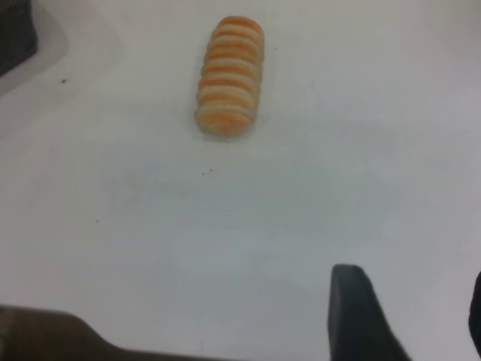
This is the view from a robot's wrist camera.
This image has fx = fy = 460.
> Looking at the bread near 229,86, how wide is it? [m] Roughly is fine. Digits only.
0.06
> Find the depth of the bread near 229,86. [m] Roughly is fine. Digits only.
0.46
